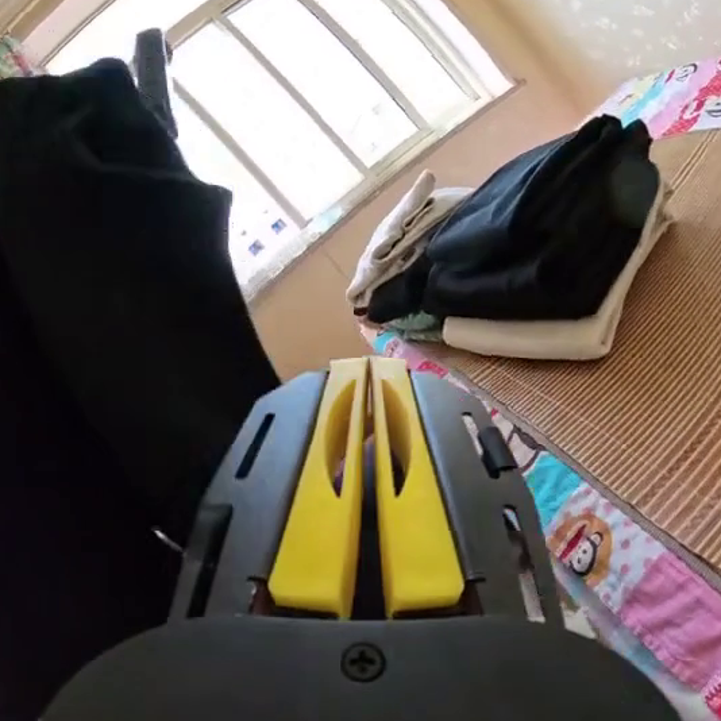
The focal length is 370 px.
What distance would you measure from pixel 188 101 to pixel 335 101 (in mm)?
764

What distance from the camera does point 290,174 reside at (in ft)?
5.643

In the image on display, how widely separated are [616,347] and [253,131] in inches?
75.11

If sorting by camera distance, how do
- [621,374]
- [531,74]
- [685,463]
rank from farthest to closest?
[531,74] > [621,374] > [685,463]

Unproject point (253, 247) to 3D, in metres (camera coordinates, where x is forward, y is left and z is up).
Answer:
(1.765, 0.528, 0.555)

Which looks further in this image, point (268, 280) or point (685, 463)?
point (268, 280)

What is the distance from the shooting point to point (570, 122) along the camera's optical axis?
1531 mm

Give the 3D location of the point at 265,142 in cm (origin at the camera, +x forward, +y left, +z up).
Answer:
(167.3, 47.5, 108.7)

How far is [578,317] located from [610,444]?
14.5 cm

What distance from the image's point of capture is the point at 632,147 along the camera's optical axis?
1.169 feet

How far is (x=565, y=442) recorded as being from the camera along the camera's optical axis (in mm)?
315

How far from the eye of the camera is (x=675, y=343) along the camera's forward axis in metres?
0.290

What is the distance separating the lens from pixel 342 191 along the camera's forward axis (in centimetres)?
175.0

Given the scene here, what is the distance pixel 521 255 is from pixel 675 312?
181 mm

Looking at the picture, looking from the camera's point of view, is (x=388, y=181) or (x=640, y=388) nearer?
(x=640, y=388)

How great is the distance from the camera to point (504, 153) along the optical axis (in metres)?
1.608

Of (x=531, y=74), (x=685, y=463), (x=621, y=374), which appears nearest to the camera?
(x=685, y=463)

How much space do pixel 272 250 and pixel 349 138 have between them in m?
0.688

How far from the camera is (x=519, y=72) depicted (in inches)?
58.31

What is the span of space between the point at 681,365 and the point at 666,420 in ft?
0.210

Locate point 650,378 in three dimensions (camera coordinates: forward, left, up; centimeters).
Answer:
(29.0, -27.0, -1.5)

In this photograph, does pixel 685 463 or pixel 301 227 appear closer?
pixel 685 463

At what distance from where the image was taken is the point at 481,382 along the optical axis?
0.472m
